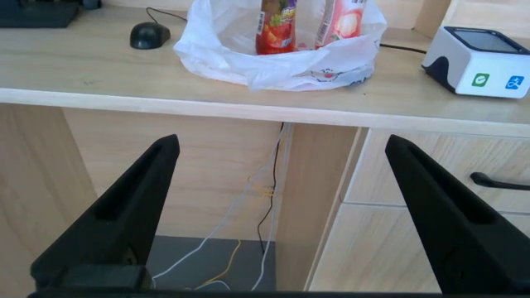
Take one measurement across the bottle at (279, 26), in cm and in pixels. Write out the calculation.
Actual size ≈ 5.4 cm
Edge pixels: (259, 26), (294, 27)
Size in the image = √((294 - 259)² + (27 - 26)²) = 35 px
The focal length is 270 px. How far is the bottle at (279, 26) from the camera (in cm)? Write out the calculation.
Depth = focal length × actual size / size in the image = 270 × 5.4 / 35 = 41.7 cm
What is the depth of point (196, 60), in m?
0.296
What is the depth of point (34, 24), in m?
0.483
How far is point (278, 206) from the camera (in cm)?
105.2
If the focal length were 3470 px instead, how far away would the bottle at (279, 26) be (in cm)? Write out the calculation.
Depth = focal length × actual size / size in the image = 3470 × 5.4 / 35 = 535.4 cm
